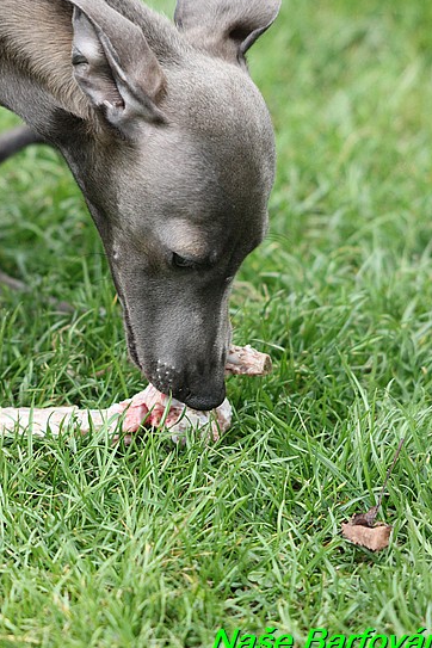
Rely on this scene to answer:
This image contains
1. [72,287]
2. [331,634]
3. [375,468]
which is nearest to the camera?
[331,634]

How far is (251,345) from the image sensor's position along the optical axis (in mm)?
4708

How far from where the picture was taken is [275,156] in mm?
3958

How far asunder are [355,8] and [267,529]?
5.03 metres

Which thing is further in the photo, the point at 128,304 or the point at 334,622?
the point at 128,304

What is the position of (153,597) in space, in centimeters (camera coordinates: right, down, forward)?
(-19, 84, 340)

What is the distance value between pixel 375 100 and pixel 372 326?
8.08 ft

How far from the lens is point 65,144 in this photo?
4.06 metres

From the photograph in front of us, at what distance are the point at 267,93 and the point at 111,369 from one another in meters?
3.03

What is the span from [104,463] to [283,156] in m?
3.00

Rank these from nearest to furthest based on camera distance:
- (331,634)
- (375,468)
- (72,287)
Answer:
(331,634) < (375,468) < (72,287)

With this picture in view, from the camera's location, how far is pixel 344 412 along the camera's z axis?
14.6 feet

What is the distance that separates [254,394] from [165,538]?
3.13ft

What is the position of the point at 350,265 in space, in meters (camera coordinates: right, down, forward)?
(0.70, -0.30, 5.70)

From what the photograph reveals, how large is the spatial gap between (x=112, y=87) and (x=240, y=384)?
1.36 metres

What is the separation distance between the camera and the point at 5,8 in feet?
13.2

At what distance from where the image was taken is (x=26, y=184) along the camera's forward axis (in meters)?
6.08

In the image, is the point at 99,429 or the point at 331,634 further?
the point at 99,429

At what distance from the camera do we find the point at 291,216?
19.5ft

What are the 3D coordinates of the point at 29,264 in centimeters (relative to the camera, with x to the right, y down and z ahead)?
(-93, -30, 549)

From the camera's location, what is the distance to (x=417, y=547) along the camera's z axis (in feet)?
12.1

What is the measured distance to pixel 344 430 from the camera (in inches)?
166

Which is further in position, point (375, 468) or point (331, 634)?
point (375, 468)
